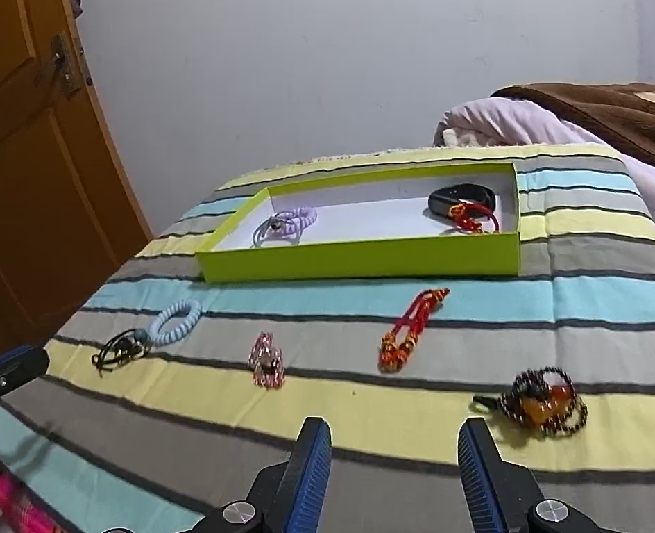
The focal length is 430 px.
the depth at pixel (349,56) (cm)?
About 133.7 centimeters.

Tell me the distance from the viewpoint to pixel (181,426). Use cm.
24.7 centimeters from the camera.

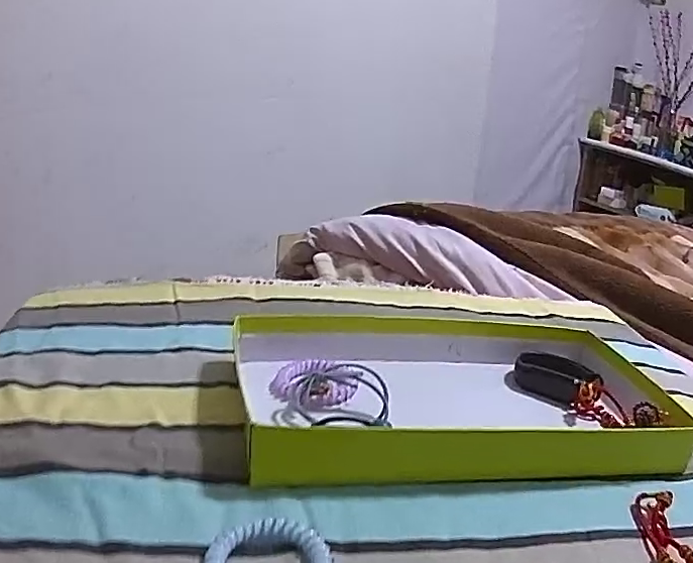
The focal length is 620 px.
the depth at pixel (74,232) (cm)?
About 129.8 centimeters.

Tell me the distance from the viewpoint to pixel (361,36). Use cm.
165.4 centimeters from the camera.

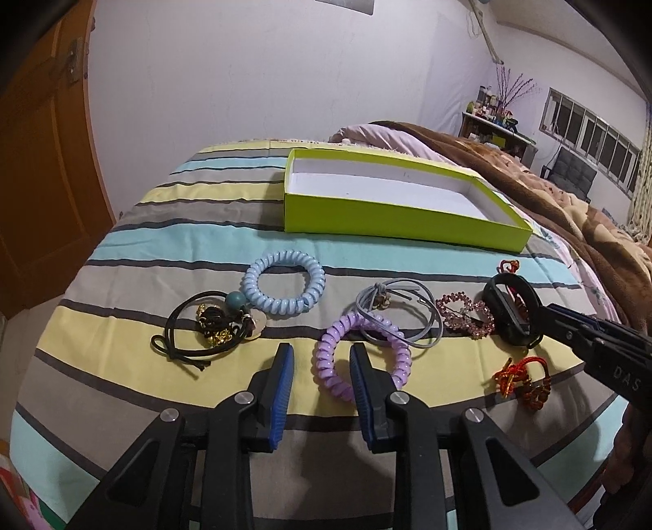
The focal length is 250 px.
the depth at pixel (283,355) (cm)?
About 10.6 centimeters.

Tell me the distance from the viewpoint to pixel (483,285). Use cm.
18.5 centimeters from the camera.

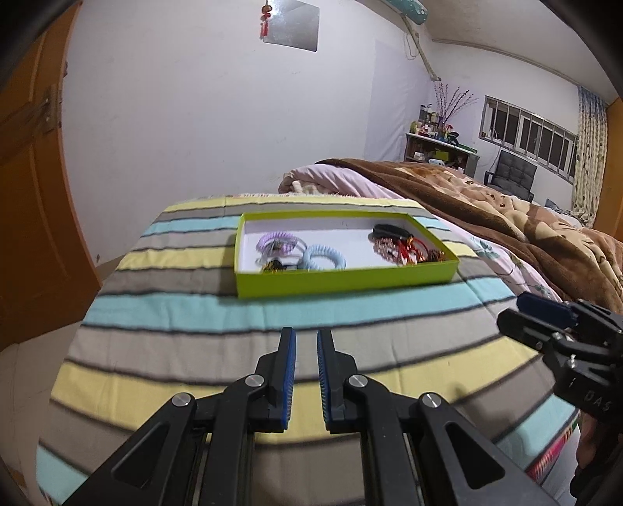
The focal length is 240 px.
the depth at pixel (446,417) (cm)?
About 5.5 centimeters.

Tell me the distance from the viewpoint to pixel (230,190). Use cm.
130.3 centimeters from the camera.

